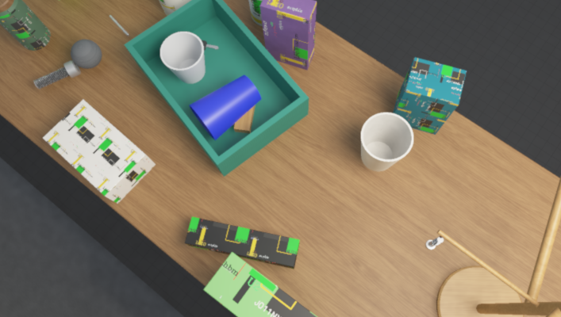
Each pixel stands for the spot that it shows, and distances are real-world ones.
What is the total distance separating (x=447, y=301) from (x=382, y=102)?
377mm

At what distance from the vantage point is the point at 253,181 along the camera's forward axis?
2.866 feet

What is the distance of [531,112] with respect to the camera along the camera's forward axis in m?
1.737

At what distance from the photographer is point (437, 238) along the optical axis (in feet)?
1.960

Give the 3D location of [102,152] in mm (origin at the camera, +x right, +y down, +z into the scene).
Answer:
(-313, -11, 837)

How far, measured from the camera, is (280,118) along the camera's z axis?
829 millimetres

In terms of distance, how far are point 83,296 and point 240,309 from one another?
526 mm

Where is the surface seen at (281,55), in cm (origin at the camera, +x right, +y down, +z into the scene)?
(0.1, -19.9, 92.1)

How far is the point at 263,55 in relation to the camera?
2.848 ft

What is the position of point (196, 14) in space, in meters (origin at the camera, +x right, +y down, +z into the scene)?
(-0.166, -0.284, 0.936)

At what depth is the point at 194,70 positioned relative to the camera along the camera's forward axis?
0.879 m

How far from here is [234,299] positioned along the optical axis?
24.08 inches

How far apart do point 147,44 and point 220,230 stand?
0.388m

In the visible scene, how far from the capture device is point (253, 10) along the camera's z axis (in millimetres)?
931

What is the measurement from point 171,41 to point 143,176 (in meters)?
0.258

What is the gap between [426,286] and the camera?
2.641 feet
